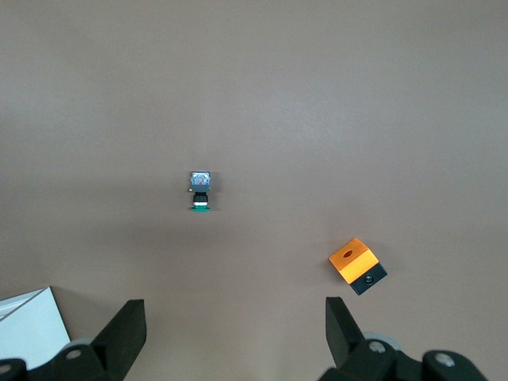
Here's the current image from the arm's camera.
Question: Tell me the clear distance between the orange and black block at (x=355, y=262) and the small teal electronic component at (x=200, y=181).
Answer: 26.4 cm

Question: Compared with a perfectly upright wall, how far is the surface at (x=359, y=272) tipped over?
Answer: 89°

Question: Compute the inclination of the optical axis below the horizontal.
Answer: 82°

